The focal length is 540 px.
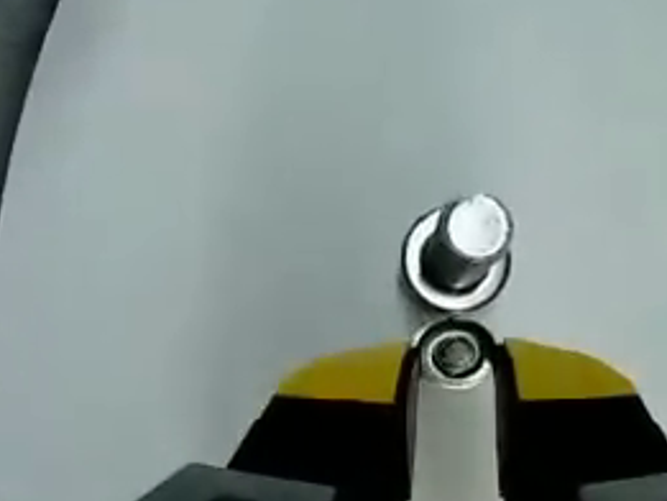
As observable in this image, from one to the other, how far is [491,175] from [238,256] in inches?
3.99

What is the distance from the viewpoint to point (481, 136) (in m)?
0.202

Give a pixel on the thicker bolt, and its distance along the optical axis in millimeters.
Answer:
(466,244), 128 millimeters

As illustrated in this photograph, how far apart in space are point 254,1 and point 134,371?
0.548 ft

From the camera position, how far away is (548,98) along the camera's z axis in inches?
7.97

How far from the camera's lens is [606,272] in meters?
0.187

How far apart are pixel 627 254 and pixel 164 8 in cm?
23.0

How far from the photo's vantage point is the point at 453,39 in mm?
211

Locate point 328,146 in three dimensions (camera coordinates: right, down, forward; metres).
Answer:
(-0.002, -0.040, 0.208)

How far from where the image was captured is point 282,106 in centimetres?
21.3

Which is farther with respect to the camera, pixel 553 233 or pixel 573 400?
pixel 553 233

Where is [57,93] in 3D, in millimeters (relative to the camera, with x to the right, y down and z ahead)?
(-134, -64, 226)

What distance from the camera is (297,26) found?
22.0 centimetres

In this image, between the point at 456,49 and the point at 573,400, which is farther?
the point at 456,49

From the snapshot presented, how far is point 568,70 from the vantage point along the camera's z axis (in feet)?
0.667

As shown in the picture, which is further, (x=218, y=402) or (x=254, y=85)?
(x=254, y=85)

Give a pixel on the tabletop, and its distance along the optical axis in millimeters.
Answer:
(606, 14), 206 millimeters

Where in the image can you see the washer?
[458, 354]

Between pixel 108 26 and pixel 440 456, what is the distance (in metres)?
0.234

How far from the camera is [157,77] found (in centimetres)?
22.2
